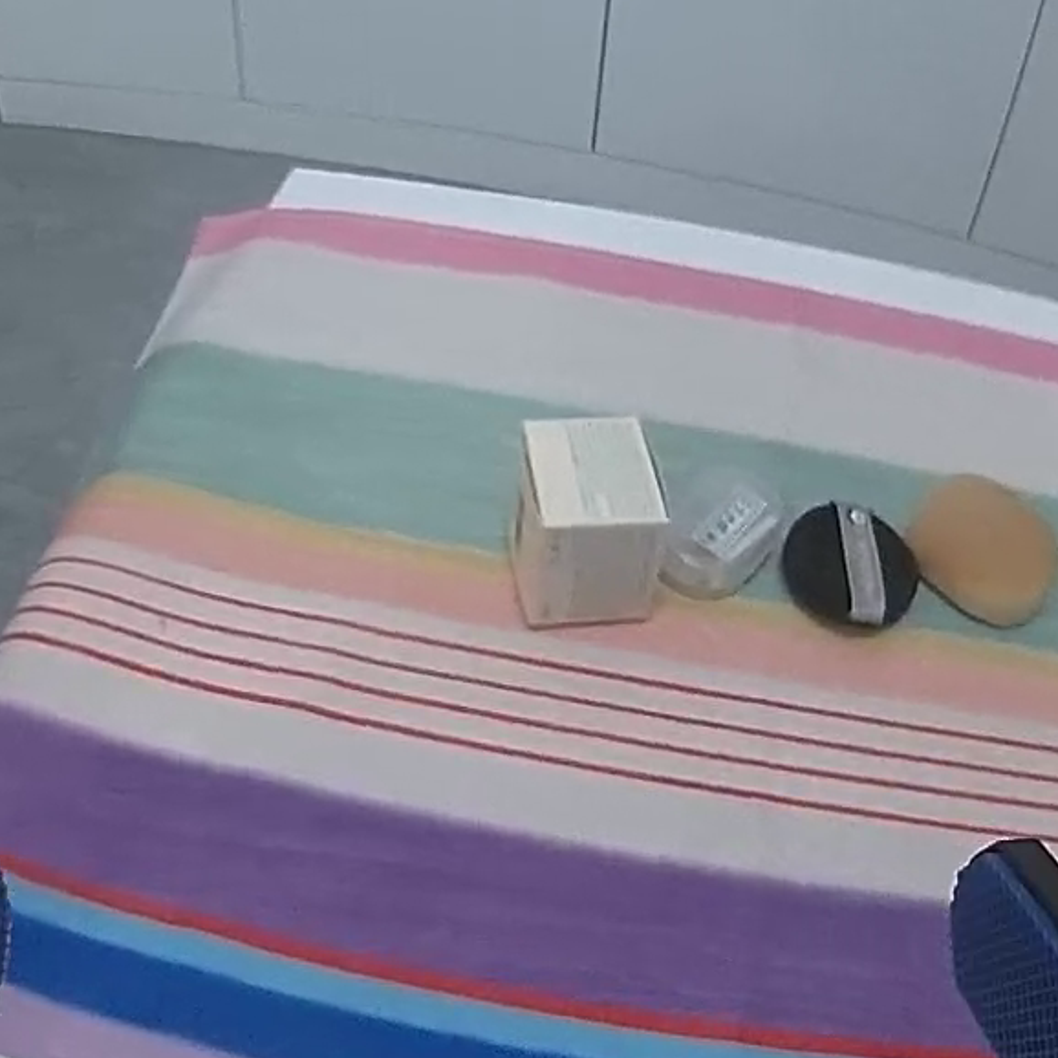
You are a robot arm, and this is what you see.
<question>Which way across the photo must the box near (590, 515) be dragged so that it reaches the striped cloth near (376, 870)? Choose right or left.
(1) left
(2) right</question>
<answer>1</answer>
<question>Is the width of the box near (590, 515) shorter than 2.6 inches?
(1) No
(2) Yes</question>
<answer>2</answer>
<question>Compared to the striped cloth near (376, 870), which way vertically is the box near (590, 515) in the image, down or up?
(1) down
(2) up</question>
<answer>2</answer>
